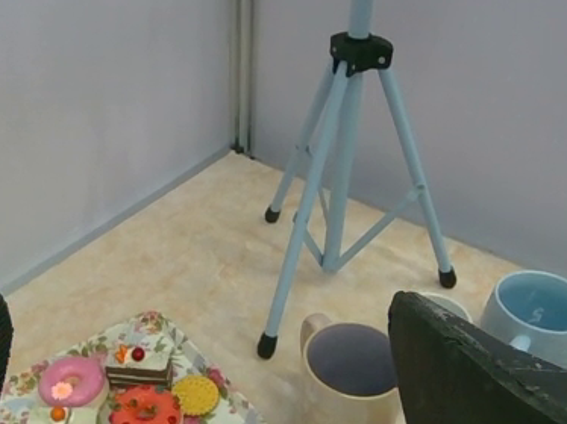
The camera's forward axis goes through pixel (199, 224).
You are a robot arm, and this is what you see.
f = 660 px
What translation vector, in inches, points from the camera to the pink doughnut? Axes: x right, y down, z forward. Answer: (-4.8, 6.1, 25.0)
